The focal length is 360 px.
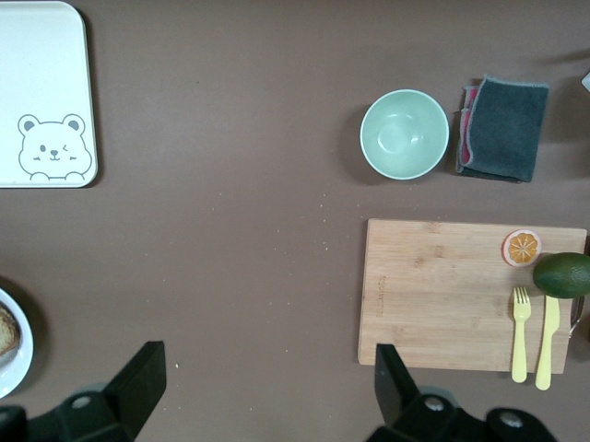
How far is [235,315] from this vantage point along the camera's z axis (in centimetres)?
58.7

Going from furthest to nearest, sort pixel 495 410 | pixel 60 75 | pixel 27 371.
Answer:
1. pixel 27 371
2. pixel 60 75
3. pixel 495 410

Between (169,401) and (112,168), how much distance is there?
408mm

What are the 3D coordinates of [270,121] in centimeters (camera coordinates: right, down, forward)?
(-4.1, -15.4, 54.1)

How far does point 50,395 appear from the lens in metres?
0.62

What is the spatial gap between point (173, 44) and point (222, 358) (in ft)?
1.66

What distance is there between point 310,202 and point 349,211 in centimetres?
6.3

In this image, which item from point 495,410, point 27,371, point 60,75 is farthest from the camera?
point 27,371

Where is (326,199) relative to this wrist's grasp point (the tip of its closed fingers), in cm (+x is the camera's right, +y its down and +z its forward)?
(5.6, -9.6, 39.1)

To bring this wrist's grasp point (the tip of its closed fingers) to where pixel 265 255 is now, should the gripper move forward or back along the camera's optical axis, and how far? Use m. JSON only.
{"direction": "forward", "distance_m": 0.407}

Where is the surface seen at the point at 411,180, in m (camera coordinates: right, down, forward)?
(0.175, -0.064, 0.547)

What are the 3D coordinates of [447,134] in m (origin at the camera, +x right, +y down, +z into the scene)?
(0.203, -0.119, 0.479)

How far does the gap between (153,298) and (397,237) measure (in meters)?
0.41

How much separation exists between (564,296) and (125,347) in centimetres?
68.8

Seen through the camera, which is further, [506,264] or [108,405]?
[506,264]

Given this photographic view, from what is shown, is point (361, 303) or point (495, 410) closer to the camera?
point (495, 410)

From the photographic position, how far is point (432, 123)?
49.4 centimetres

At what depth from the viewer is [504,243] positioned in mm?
539

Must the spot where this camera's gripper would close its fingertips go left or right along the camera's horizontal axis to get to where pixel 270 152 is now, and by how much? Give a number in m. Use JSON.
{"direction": "left", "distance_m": 0.030}

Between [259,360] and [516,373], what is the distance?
1.367ft

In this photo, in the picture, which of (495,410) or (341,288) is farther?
(341,288)

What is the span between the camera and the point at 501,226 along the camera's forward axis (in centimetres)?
53.8

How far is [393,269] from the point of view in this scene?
55.4 centimetres

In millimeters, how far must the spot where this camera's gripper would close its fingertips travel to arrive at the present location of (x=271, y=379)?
485

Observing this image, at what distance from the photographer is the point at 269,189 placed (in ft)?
1.82

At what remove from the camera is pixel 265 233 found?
566 millimetres

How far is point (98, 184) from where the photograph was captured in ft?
1.85
